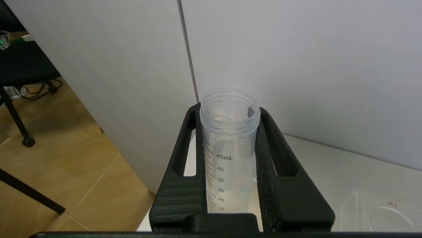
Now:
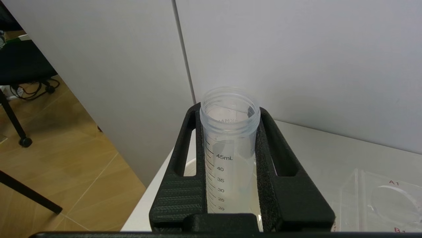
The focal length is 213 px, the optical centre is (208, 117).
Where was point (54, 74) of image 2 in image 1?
[58, 75]
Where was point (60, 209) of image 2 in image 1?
[63, 209]
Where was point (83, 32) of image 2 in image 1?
[92, 42]
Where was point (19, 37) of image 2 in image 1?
[22, 37]
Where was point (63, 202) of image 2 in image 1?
[65, 203]
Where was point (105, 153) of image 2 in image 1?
[108, 154]
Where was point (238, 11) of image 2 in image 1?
[245, 32]
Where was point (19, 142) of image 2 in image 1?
[23, 142]
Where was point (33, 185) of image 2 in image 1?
[36, 185]
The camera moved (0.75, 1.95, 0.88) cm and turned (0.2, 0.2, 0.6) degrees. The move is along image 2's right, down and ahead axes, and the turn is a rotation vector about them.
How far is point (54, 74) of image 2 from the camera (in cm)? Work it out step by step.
Match in image 1: (58, 75)
Lens distortion: small
Without the rotation = (58, 75) rotated by (-0.2, -0.2, -0.6) degrees = (57, 77)
Parallax in x = 57 - 54 = 3 px, too small to triangulate
Estimated depth ≈ 116.5 cm
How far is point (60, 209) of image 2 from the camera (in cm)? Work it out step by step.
Match in image 1: (63, 209)
Lens distortion: small
Without the rotation = (63, 209) rotated by (-0.2, -0.2, -0.6) degrees = (63, 212)
Parallax in x = 63 - 60 = 3 px, too small to triangulate
Estimated depth ≈ 110.1 cm
